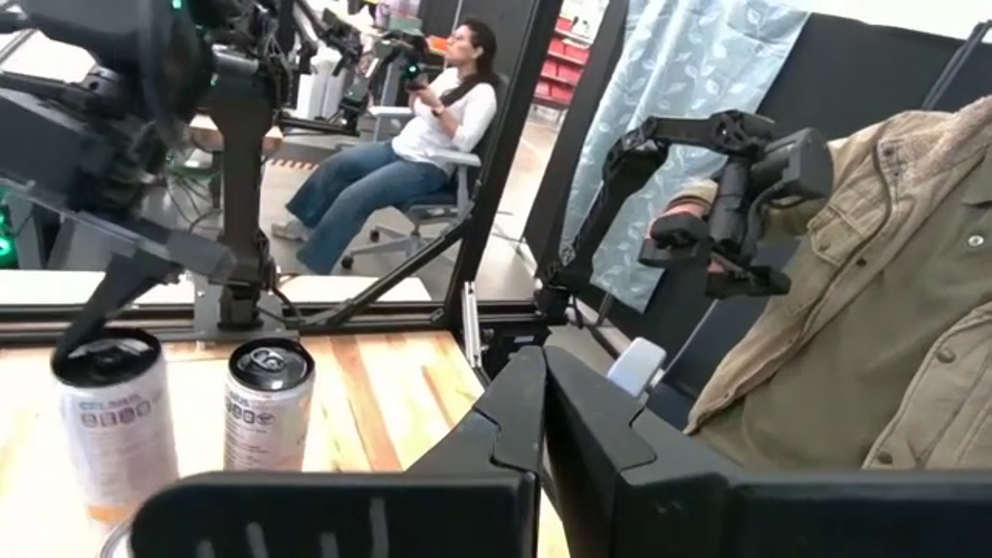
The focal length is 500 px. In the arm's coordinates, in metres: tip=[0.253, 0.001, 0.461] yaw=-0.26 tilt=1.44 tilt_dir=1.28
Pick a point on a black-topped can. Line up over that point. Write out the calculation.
Black-topped can: at (270, 365)
Where the gripper would land: below the image
Offset right in the image: about -0.125 m
Offset up in the image: about 0.185 m
Image right, in the arm's axes = (cos(yaw), sin(yaw)) = (cos(-0.26), sin(-0.26)) = (0.966, -0.257)
Image up, in the arm's axes = (-sin(yaw), cos(yaw)) = (0.257, 0.966)
Move = offset right * image right + offset up * image up = -0.125 * (0.966, -0.257) + 0.185 * (0.257, 0.966) = (-0.073, 0.211) m
Target = tip + move = (0.253, 0.001) + (-0.073, 0.211) = (0.180, 0.212) m
Distance to move = sqrt((-0.073)^2 + 0.211^2) = 0.223 m
Lined up to begin with (within 0.02 m)? 0.223 >= 0.02, so no
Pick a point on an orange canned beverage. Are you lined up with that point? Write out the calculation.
Orange canned beverage: at (115, 411)
Where the gripper would land: below the image
Offset right in the image: about -0.188 m
Offset up in the image: about 0.126 m
Image right, in the arm's axes = (cos(yaw), sin(yaw)) = (cos(-0.26), sin(-0.26)) = (0.966, -0.257)
Image up, in the arm's axes = (-sin(yaw), cos(yaw)) = (0.257, 0.966)
Move = offset right * image right + offset up * image up = -0.188 * (0.966, -0.257) + 0.126 * (0.257, 0.966) = (-0.149, 0.170) m
Target = tip + move = (0.253, 0.001) + (-0.149, 0.170) = (0.104, 0.171) m
Distance to move = sqrt((-0.149)^2 + 0.170^2) = 0.226 m
Lined up (within 0.02 m)? 0.226 >= 0.02, so no
